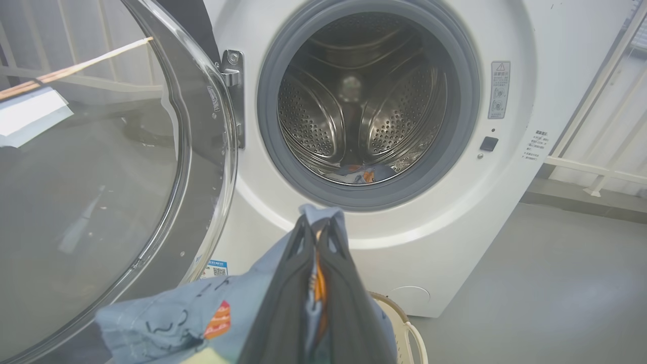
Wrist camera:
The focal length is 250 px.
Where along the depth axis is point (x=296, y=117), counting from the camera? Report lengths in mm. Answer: Around 651 mm
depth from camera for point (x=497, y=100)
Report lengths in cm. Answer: Around 34.4 cm
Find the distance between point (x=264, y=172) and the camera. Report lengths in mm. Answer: Around 410 mm
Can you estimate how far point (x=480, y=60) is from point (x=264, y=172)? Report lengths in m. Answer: Around 0.352 m
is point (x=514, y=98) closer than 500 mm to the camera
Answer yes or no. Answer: Yes
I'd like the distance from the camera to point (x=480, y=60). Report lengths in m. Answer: Around 0.319 m
